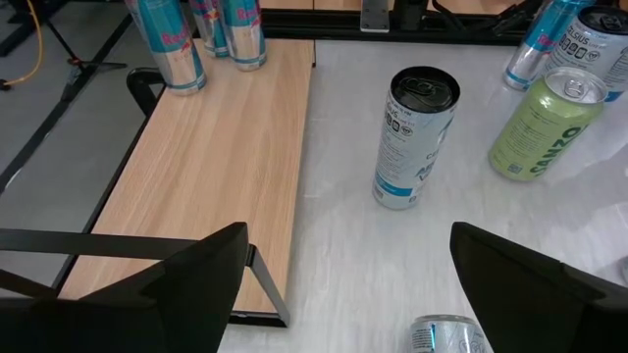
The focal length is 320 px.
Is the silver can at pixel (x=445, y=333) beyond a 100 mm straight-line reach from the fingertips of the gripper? yes
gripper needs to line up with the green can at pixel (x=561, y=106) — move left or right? right
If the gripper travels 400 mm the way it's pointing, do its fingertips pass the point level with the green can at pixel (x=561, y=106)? yes
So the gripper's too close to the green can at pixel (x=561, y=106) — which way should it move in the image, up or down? down
